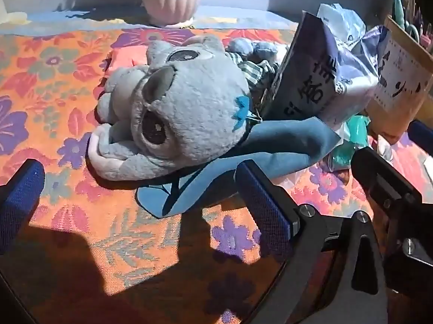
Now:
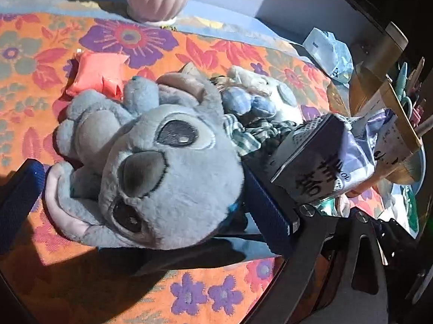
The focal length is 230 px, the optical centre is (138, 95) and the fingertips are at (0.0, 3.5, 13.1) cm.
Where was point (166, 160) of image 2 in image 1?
[174, 67]
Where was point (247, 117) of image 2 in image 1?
[252, 58]
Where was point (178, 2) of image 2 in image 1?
[190, 2]
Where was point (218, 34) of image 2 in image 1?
[233, 26]
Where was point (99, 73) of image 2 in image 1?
[128, 57]
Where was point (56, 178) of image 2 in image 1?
[97, 135]
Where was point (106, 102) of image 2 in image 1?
[134, 67]
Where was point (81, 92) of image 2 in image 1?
[115, 71]
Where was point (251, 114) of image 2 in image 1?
[255, 56]
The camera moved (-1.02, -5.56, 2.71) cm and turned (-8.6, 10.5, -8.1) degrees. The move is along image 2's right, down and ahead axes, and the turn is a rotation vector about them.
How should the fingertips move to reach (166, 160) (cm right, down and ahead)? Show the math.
Match in image 1: (174, 67)
Lens distortion: small
Corrected for the turn = (174, 67) rotated by (8.6, -10.5, 8.1) degrees = (138, 34)
Disparity in y = 34 - 160 = -126 px
Pixels from centre = 34 - 95 = -61 px
Depth = (focal length × move down - pixels from centre × move ahead) / disparity = (230 × (-5.56) - (-61) × 2.71) / (-126) = (-1278.8 - (-165.31)) / (-126) = -1113.49 / (-126) = 8.8 cm
Right of the camera = (x - centre x) × depth / focal length = (166 - 138) × 8.8 / 230 = 1.1 cm
Down from the camera = (y - centre y) × depth / focal length = (160 - 95) × 8.8 / 230 = 2.5 cm
Offset = (right, down, depth) - fingertips = (1.1, 2.5, 8.8) - (0.0, 3.5, 13.1) = (1.1, -1.0, -4.3) cm
Is that point where the fingertips would close? no
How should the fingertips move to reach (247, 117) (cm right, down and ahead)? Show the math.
Match in image 1: (252, 58)
Lens distortion: large, but it has little effect on this depth
Corrected for the turn = (252, 58) rotated by (8.6, -10.5, 8.1) degrees = (212, 39)
Disparity in y = 39 - 117 = -78 px
Pixels from centre = 39 - 95 = -56 px
Depth = (focal length × move down - pixels from centre × move ahead) / disparity = (230 × (-5.56) - (-56) × 2.71) / (-78) = (-1278.8 - (-151.76)) / (-78) = -1127.04 / (-78) = 14.4 cm
Right of the camera ≈ 7.4 cm
Down from the camera ≈ 1.5 cm
Offset = (right, down, depth) - fingertips = (7.4, 1.5, 14.4) - (0.0, 3.5, 13.1) = (7.4, -2.0, 1.3) cm
Is that point where the fingertips would close? no
